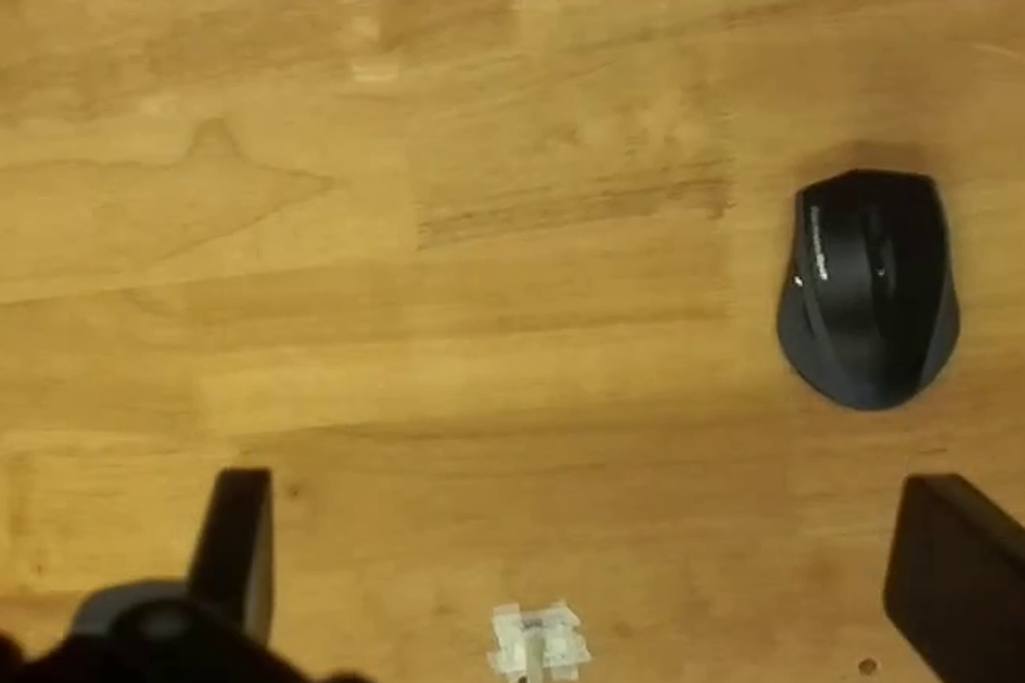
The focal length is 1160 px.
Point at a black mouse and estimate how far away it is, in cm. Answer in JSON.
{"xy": [868, 298], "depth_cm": 46.3}
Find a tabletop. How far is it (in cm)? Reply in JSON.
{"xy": [55, 376], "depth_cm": 56.6}
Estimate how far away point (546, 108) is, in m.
0.49
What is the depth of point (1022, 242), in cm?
48.2
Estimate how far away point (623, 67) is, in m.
0.48
